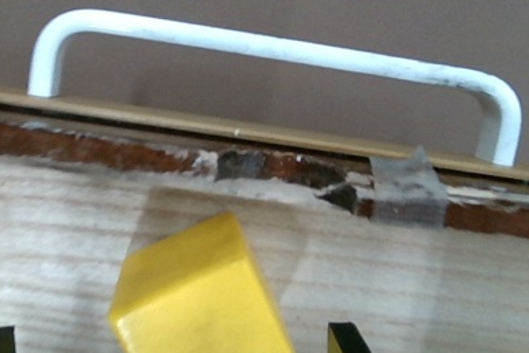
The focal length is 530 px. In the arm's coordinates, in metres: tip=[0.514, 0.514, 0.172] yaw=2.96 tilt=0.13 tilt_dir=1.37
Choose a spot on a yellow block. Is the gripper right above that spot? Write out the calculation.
Yellow block: at (201, 322)
Spot straight below the gripper: (172, 330)
Gap right in the image ≈ 0.010 m
Gap up in the image ≈ 0.002 m
Image right, in the arm's axes = (cos(yaw), sin(yaw)) = (cos(2.96), sin(2.96)) = (-0.984, 0.181)
Image up, in the arm's axes = (-sin(yaw), cos(yaw)) = (-0.181, -0.984)
Move = gap right · image right + gap up · image up = 0.010 · (-0.984, 0.181) + 0.002 · (-0.181, -0.984) = (-0.010, 0.000) m
Target = tip + move = (0.514, 0.514) + (-0.010, 0.000) = (0.504, 0.514) m
Length of the move = √((-0.010)² + 0.000²) = 0.010 m
Lined up (within 0.02 m)? 0.010 < 0.02, so yes
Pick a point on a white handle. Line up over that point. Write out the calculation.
White handle: at (276, 49)
Spot straight below the gripper: (172, 330)
Gap right in the image ≈ 0.034 m
Gap up in the image ≈ 0.085 m
Image right, in the arm's axes = (cos(yaw), sin(yaw)) = (cos(2.96), sin(2.96)) = (-0.984, 0.181)
Image up, in the arm's axes = (-sin(yaw), cos(yaw)) = (-0.181, -0.984)
Move = gap right · image right + gap up · image up = 0.034 · (-0.984, 0.181) + 0.085 · (-0.181, -0.984) = (-0.049, -0.077) m
Target = tip + move = (0.514, 0.514) + (-0.049, -0.077) = (0.465, 0.437) m
Length of the move = √((-0.049)² + (-0.077)²) = 0.091 m
Lined up before moving (within 0.02 m)? 0.091 ≥ 0.02, so no
